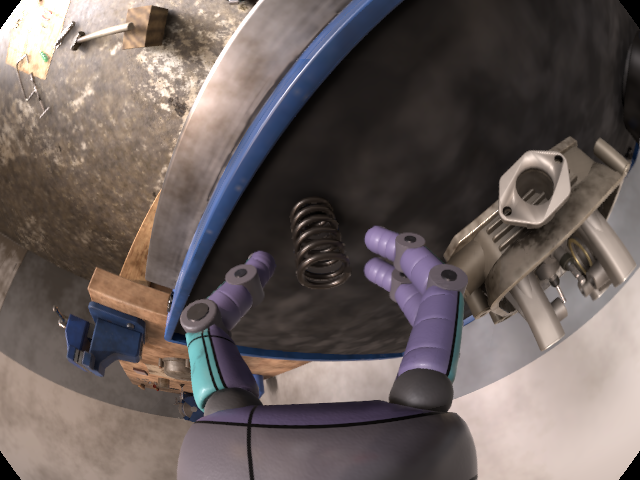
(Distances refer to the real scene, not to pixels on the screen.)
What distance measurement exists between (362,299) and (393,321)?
9.5 cm

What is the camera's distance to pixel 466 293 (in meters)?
0.141

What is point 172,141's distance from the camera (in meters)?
0.884

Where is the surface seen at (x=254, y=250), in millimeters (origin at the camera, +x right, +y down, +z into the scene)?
(-38, 6, 130)

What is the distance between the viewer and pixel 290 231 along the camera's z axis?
0.407 ft

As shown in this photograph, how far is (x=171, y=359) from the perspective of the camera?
518 mm

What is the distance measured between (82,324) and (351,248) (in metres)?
0.522

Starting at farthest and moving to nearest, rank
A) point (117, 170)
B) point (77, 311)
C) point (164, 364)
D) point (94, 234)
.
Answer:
point (77, 311) → point (94, 234) → point (117, 170) → point (164, 364)

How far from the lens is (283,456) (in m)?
0.021

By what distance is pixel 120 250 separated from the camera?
129.1 centimetres

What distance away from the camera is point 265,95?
97 millimetres

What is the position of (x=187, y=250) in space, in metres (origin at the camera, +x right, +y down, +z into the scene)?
(-0.106, 0.008, 0.164)

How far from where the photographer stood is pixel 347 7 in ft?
0.204

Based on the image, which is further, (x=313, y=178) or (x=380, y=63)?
(x=313, y=178)

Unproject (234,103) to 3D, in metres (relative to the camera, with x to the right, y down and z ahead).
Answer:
(-0.043, -0.068, 0.096)

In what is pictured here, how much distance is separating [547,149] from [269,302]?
25.0 centimetres

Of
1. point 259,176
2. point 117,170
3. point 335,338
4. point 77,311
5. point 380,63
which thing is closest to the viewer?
point 380,63

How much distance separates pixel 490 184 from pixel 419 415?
149mm

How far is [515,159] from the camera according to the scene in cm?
10.6

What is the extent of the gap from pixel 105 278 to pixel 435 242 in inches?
19.37

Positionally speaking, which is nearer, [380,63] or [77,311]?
[380,63]

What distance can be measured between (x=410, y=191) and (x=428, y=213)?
1.00 inches

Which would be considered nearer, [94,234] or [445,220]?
[445,220]
